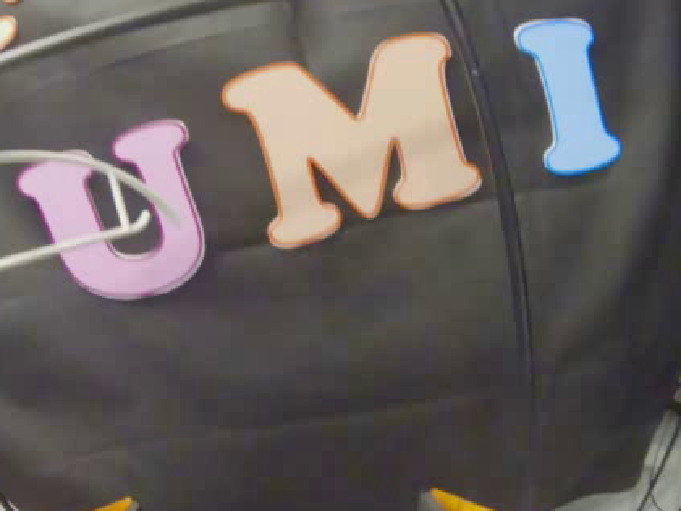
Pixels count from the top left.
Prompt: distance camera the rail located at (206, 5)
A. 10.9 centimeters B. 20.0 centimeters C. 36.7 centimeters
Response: C.

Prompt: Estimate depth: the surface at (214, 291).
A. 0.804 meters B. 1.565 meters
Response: A.

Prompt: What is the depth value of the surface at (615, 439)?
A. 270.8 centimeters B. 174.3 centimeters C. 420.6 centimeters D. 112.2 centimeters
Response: D.

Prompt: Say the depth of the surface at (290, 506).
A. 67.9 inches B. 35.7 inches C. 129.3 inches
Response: B.

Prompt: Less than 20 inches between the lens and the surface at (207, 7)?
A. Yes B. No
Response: A.

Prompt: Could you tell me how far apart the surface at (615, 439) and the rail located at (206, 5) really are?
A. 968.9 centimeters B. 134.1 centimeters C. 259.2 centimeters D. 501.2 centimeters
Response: B.

